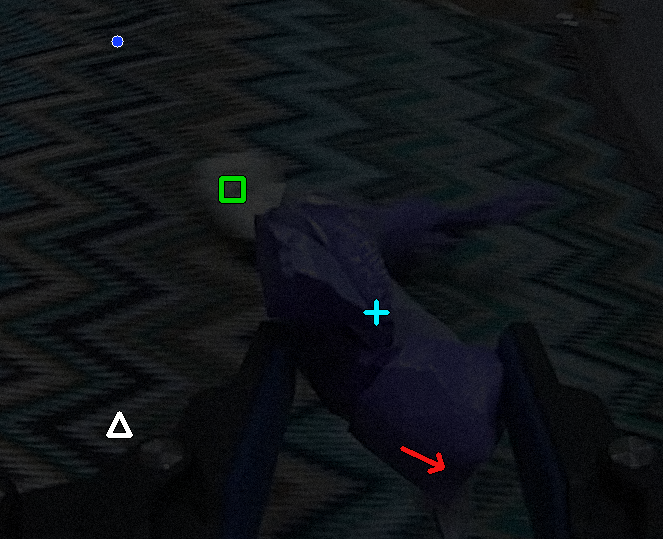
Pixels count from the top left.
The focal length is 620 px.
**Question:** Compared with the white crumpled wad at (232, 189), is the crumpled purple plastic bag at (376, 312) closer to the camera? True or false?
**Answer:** true

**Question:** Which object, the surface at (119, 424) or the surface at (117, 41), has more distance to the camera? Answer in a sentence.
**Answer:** It would be the surface at (117, 41).

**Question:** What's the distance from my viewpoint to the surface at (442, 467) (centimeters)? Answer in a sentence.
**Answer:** That's 10.9 cm.

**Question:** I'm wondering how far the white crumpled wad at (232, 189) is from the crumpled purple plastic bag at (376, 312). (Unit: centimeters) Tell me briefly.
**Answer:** Roughly 17.2 cm in a straight line.

